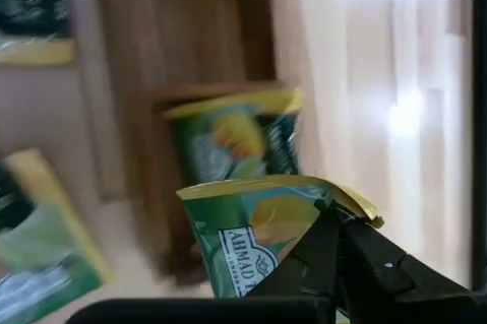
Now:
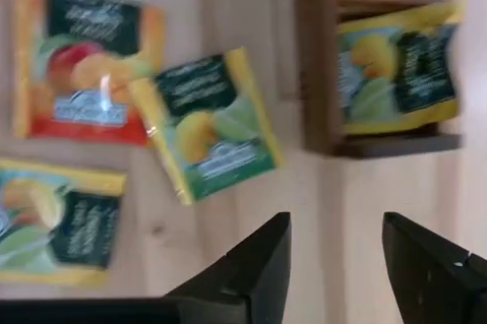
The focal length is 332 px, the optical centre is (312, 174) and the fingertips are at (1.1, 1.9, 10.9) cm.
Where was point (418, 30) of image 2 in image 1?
[270, 113]
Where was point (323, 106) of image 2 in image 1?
[148, 207]
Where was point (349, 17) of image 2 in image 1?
[179, 102]
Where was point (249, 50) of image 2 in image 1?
[46, 151]
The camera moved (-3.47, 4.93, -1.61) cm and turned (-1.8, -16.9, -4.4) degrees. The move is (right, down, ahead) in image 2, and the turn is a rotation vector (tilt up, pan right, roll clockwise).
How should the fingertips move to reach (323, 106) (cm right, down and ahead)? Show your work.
In image 1: (148, 207)
Lens distortion: small
Corrected for the turn = (148, 207) rotated by (1.8, 16.9, 4.4) degrees = (256, 186)
Shift in y = 186 - 106 = 80 px
Pixels from centre = 186 - 174 = 12 px
Depth = (focal length * move down - pixels from centre * move ahead) / shift = (332 * 4.93 - 12 * (-1.61)) / 80 = (1636.76 - (-19.32)) / 80 = 1656.08 / 80 = 20.7 cm
Right of the camera = (x - centre x) * depth / focal length = (323 - 312) * 20.7 / 332 = 0.7 cm
Down from the camera = (y - centre y) * depth / focal length = (106 - 174) * 20.7 / 332 = -4.2 cm
From the fingertips = (right, down, depth) - fingertips = (0.7, -4.2, 20.7) - (1.1, 1.9, 10.9) = (-0.4, -6.1, 9.8) cm
Between the fingers? no
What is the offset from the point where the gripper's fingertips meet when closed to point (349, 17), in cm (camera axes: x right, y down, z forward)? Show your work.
In image 1: (179, 102)
Lens distortion: small
Corrected for the turn = (179, 102) rotated by (1.8, 16.9, 4.4) degrees = (289, 90)
Shift in y = 90 - 17 = 73 px
Pixels from centre = 90 - 174 = -84 px
Depth = (focal length * move down - pixels from centre * move ahead) / shift = (332 * 4.93 - (-84) * (-1.61)) / 73 = (1636.76 - 135.24) / 73 = 1501.52 / 73 = 20.6 cm
Right of the camera = (x - centre x) * depth / focal length = (349 - 312) * 20.6 / 332 = 2.3 cm
Down from the camera = (y - centre y) * depth / focal length = (17 - 174) * 20.6 / 332 = -9.7 cm
From the fingertips = (right, down, depth) - fingertips = (2.3, -9.7, 20.6) - (1.1, 1.9, 10.9) = (1.2, -11.6, 9.7) cm
Between the fingers? no
